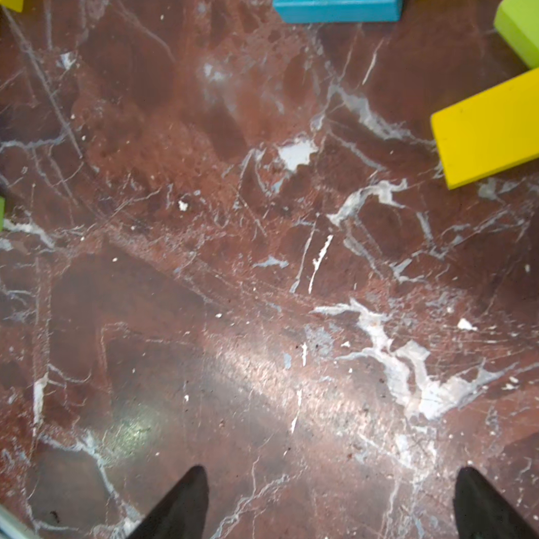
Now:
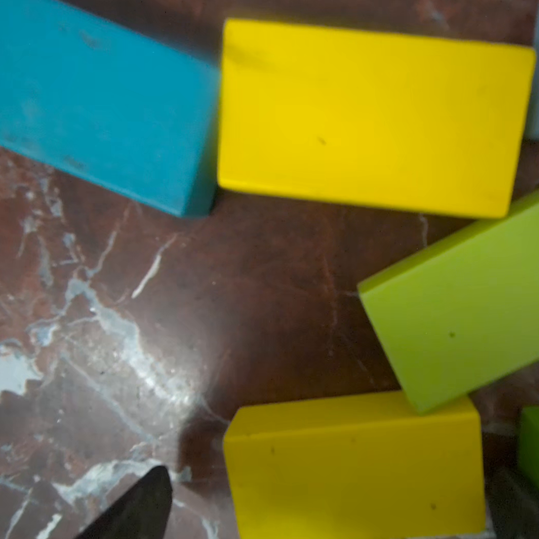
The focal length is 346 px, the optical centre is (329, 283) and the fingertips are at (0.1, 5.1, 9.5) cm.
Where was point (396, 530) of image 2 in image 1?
out of view
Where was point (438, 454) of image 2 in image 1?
out of view
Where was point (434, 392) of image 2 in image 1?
out of view
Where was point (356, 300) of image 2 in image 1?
[494, 34]
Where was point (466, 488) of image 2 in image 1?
out of view
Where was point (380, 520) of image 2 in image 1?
[538, 137]
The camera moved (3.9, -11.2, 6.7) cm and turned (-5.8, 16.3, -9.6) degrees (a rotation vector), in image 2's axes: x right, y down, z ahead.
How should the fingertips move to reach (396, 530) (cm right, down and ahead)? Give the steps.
In image 1: out of view, so can't triangulate
Depth by eye ~ 8.5 cm
Right of the camera ~ 1.6 cm
Down from the camera ~ 5.7 cm
From the fingertips = (right, down, depth) - fingertips = (1.6, 5.7, 8.5) - (0.1, 5.1, 9.5) = (1.5, 0.6, -1.0) cm
Is that point where the fingertips would close? yes
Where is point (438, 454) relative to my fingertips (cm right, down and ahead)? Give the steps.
In image 1: out of view, so can't triangulate
Depth by eye ~ 8.1 cm
Right of the camera ~ 2.5 cm
Down from the camera ~ 3.7 cm
From the fingertips = (right, down, depth) - fingertips = (2.5, 3.7, 8.1) - (0.1, 5.1, 9.5) = (2.4, -1.4, -1.4) cm
Is that point where the fingertips would close? no
